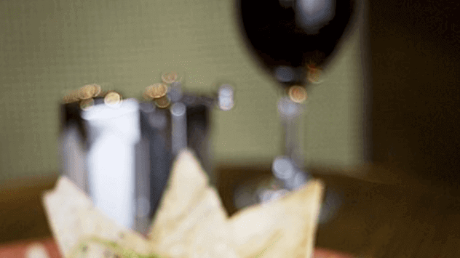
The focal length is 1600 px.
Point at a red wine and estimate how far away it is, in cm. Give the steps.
Pixel: (290, 31)
Edge pixels: (239, 11), (334, 48)
Apparent size = √((334 − 239)² + (48 − 11)²) = 102 px
Actual size ≈ 6.6 cm
Distance = focal length × actual size ÷ apparent size = 1600 × 6.6 ÷ 102 = 103.5 cm
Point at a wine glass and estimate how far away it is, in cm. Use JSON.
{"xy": [294, 11], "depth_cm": 101.8}
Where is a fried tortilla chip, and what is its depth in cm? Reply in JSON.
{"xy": [92, 248], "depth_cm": 84.6}
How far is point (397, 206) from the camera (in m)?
1.066
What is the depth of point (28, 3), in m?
1.372
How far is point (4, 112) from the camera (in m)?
1.390
